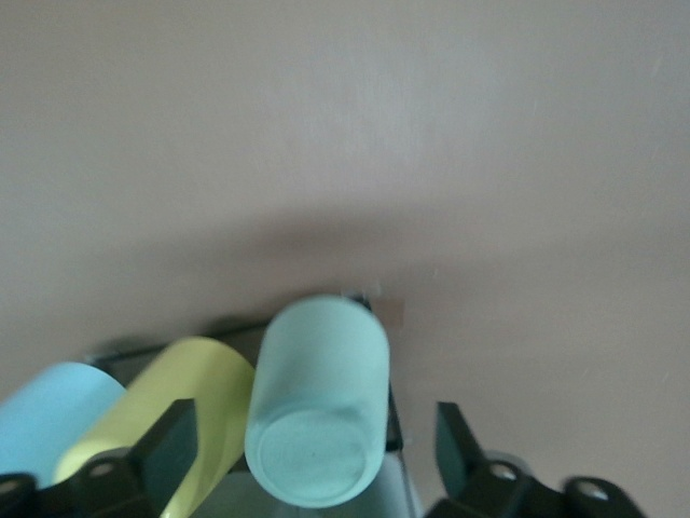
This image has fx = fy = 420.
Between the surface at (93, 422) and the surface at (486, 196), the one more in the foreground is the surface at (93, 422).
Measured from the camera, the surface at (88, 450) is 0.177 meters away.
The z-distance from the camera to the surface at (114, 51) is 0.281 meters.
Measured from the camera, the closer of the surface at (204, 75) and the surface at (99, 423) is the surface at (99, 423).
The depth at the surface at (275, 49) is 0.283 meters.
Measured in 3D, the distance from the surface at (93, 422) to the surface at (88, 450) is 0.040 meters.
